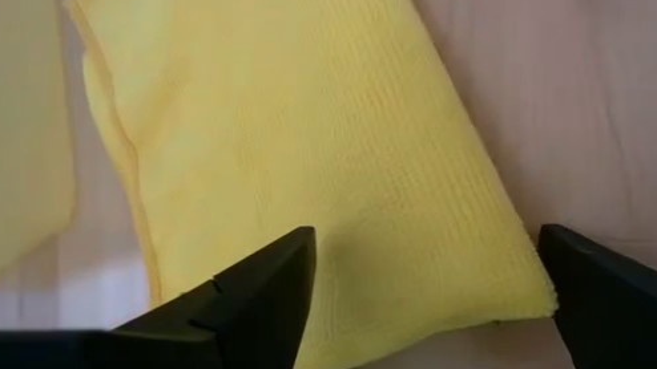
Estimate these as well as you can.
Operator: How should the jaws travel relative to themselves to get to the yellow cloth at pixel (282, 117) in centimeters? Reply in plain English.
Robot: The move that takes the tool tip to the yellow cloth at pixel (282, 117), in its own frame, is 4.4 cm to the left, 2.7 cm up and 4.1 cm forward.
